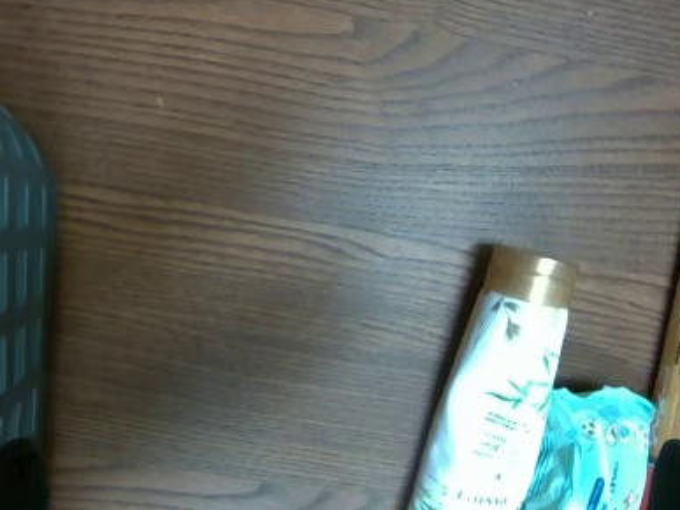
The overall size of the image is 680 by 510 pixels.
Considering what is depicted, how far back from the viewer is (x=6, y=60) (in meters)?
0.324

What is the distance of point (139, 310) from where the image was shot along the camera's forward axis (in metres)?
0.336

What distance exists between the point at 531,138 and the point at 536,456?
0.188m

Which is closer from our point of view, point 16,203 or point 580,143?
point 16,203

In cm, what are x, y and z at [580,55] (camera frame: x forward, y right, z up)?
(34.4, 14.5, 12.0)

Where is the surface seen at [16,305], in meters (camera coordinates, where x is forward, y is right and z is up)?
(0.275, -0.157, -0.024)

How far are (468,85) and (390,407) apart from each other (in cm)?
19.9

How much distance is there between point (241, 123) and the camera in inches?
13.14

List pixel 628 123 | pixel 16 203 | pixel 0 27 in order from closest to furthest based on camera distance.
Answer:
pixel 16 203 → pixel 0 27 → pixel 628 123

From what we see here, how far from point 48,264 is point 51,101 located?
0.093 meters

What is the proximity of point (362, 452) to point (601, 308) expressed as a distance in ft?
0.568

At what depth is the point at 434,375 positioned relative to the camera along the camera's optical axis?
34.9cm

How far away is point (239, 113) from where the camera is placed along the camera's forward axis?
333 mm

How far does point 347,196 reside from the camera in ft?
1.114

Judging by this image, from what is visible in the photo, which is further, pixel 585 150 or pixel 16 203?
pixel 585 150

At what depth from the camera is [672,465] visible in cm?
8.2

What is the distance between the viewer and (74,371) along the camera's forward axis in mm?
336

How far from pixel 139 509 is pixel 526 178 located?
309mm

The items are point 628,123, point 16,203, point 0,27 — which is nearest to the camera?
point 16,203

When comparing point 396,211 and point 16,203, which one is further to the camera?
point 396,211

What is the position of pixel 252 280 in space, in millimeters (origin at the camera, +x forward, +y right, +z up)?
(339, -52, -15)

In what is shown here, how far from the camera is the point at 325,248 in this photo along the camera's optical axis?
1.117 feet

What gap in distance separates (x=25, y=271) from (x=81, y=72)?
0.394 feet
